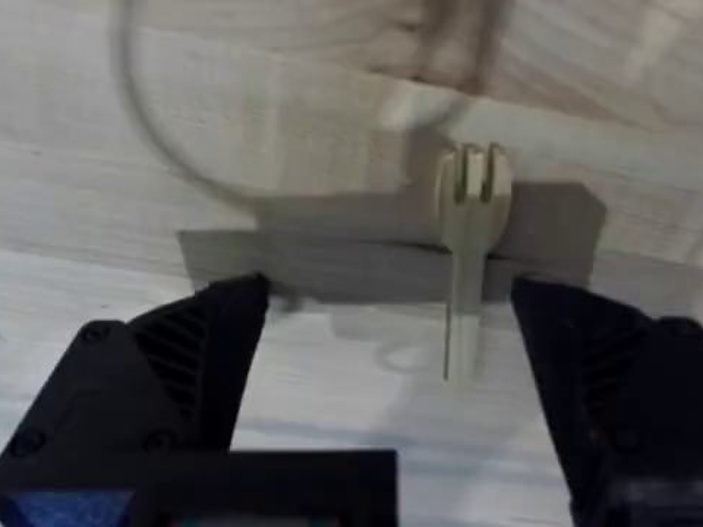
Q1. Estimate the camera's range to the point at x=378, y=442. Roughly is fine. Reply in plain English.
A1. That's 265 millimetres.

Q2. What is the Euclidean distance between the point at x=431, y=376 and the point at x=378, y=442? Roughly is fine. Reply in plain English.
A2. My estimate is 53 millimetres.

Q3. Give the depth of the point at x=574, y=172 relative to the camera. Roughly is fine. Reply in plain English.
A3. 176 millimetres, roughly.

